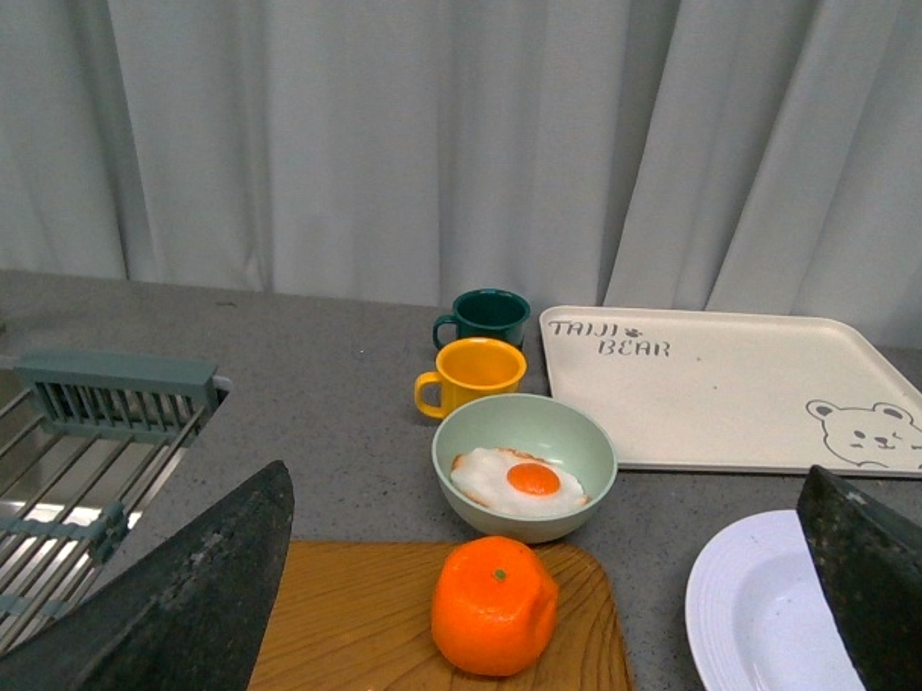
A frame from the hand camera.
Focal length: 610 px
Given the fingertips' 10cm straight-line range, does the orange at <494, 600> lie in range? no
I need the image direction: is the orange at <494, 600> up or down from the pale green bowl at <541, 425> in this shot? down
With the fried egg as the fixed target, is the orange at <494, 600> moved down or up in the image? up
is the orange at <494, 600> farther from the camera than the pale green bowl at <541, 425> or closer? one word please closer
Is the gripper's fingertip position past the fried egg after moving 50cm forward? yes
